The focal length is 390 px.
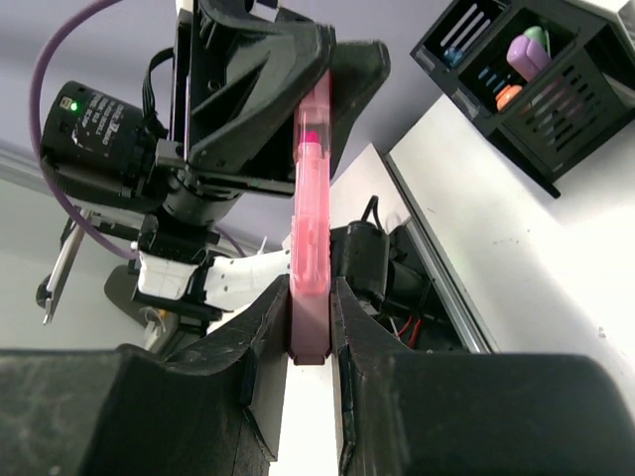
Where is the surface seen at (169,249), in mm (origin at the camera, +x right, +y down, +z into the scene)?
(-127, 11, 314)

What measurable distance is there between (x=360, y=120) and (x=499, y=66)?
0.959 feet

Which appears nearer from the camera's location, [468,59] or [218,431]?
[218,431]

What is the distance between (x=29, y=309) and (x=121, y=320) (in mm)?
517

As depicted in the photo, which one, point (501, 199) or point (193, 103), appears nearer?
point (193, 103)

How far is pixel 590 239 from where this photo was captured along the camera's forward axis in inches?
13.58

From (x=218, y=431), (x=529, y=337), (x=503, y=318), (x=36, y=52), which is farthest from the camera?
(x=36, y=52)

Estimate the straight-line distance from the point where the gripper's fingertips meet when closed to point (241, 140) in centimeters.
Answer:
6.2

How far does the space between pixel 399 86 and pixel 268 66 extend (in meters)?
0.511

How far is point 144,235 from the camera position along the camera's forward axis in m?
0.310

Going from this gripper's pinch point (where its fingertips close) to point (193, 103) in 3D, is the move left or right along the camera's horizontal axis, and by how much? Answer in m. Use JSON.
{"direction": "left", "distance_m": 0.052}

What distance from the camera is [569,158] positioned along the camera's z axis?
36.6cm

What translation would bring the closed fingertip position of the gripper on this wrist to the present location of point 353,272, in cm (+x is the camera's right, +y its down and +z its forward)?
(3.2, 1.6, 22.5)

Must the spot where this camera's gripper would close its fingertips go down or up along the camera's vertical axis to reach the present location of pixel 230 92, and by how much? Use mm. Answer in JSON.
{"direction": "up", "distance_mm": 78}

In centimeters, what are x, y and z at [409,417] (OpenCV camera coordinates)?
(0.8, 1.7, 3.5)

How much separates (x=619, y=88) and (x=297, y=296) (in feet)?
1.175

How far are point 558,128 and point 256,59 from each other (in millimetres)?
294

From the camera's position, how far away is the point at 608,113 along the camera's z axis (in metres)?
0.337

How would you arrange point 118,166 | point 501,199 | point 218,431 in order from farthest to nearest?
point 501,199 → point 118,166 → point 218,431

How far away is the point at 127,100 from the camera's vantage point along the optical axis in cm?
53.4

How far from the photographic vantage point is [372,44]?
0.127 metres

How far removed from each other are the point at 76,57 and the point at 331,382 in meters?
0.540

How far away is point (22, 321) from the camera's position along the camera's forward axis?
2270 mm

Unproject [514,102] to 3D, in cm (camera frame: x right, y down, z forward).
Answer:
(14.8, -10.4, 30.3)

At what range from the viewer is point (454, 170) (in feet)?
1.650

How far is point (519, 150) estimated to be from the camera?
34.1 centimetres
